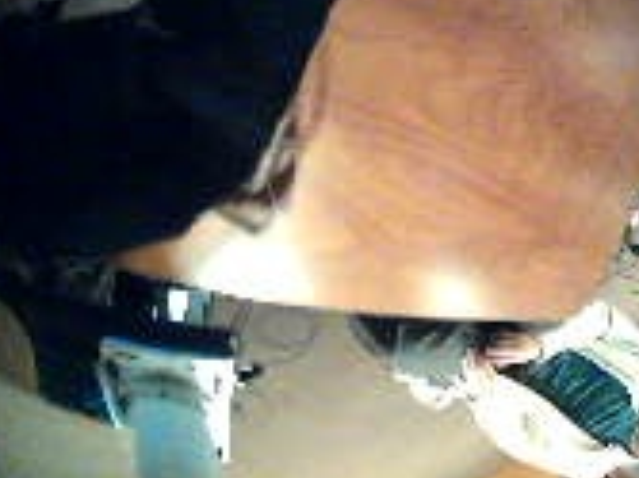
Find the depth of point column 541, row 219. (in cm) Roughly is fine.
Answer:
Roughly 21 cm.
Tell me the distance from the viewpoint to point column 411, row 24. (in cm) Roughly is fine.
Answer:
About 13 cm from the camera.
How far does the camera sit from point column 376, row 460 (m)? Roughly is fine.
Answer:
Close to 1.91 m.
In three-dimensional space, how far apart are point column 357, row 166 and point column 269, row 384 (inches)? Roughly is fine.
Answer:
Looks like 54 in.
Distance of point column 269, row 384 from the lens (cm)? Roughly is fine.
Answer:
Roughly 131 cm from the viewpoint.
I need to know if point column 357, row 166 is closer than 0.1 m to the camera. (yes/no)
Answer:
no
